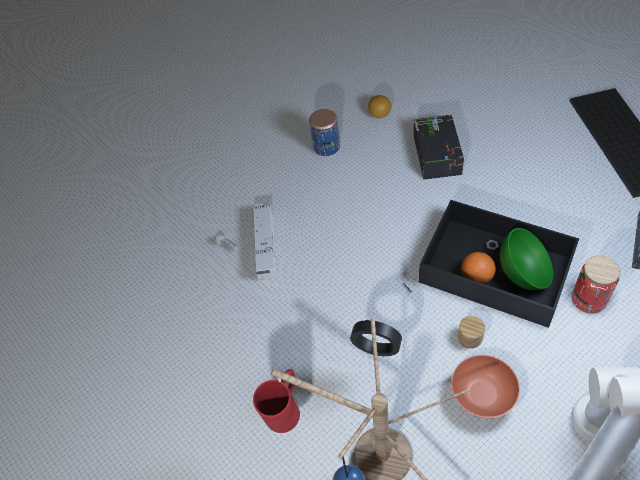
Seen from the camera, which is farther off, the bowl near (485, 386) or the keyboard near (613, 133)?
The keyboard lies farther out.
Range to the spot at (554, 241), in m?
That's 1.53 metres.
Distance from the box near (264, 241) to the keyboard near (613, 133), in m?
That's roughly 0.95 metres.
What distance separates the box near (264, 241) from the camera, in m?
1.62 metres or so.
What is the true 3D distance from the bowl near (485, 386) to the spot at (443, 283), in m?
They're about 0.25 metres apart.
What's the distance to the spot at (42, 368) from the camera position, in m?
Its depth is about 1.52 metres.
What's the distance between the spot at (42, 368) and the spot at (480, 29), in m?
1.56 metres or so.
How far from the spot at (549, 251) is the spot at (422, 148), in m?
Roughly 0.40 metres.
